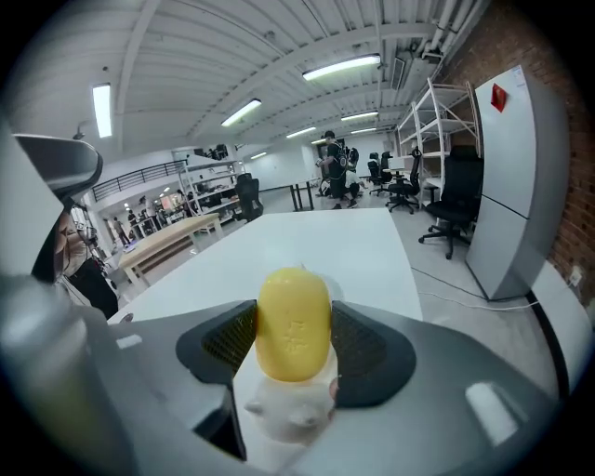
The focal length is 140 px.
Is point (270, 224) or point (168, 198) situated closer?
point (270, 224)

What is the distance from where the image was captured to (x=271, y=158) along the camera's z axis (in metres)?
4.838

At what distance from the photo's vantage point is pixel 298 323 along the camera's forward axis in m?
0.097

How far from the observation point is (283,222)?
0.597 metres

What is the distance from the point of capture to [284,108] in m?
2.869

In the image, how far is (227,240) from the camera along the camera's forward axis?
52.9 centimetres

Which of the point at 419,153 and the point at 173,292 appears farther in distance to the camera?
the point at 419,153

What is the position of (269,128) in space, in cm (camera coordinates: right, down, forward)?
(-95.4, -347.5, 393.9)

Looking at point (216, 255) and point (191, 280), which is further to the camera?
point (216, 255)

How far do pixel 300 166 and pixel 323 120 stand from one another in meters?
1.782

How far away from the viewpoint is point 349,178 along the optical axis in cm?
289.0

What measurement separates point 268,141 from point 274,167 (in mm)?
1039

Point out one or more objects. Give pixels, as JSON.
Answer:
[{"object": "pale soap dish", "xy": [284, 414]}]

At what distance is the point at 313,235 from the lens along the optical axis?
432 millimetres

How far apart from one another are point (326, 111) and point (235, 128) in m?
2.668

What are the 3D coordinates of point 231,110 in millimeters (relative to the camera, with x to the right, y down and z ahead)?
(-1381, -2555, 2159)

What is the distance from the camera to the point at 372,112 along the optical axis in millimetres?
2949

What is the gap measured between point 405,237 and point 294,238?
1.600 metres
